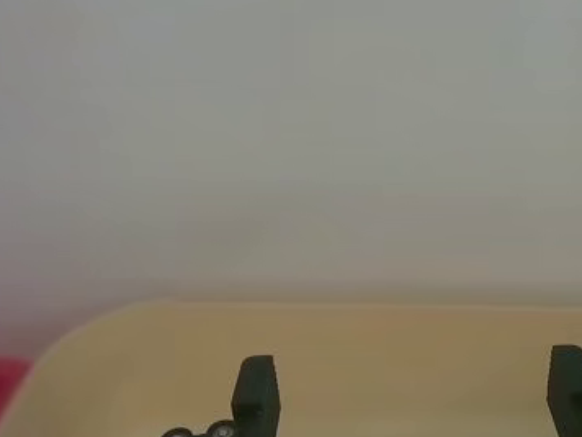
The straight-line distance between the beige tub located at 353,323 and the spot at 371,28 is 5.6 inches.
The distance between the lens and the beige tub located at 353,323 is 12.7 inches.
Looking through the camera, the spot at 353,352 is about 13.0 inches away.
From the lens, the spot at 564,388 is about 6.0 inches away.
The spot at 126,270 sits 13.6 inches from the camera.
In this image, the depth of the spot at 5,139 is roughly 12.3 inches.
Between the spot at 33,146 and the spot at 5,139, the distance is 0.5 inches.
